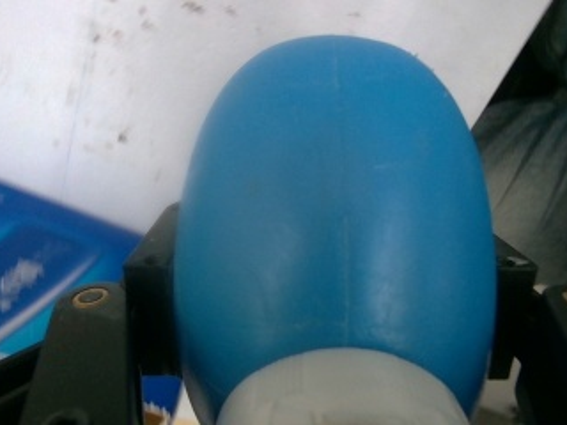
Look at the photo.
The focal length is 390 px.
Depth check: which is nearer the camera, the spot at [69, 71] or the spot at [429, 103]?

spot at [429, 103]

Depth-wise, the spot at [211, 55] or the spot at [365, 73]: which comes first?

spot at [365, 73]

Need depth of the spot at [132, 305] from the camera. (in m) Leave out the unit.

0.076

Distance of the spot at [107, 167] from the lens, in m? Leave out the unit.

0.325

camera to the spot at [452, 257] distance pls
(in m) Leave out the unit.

0.068

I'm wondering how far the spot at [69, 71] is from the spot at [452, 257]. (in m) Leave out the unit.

0.321

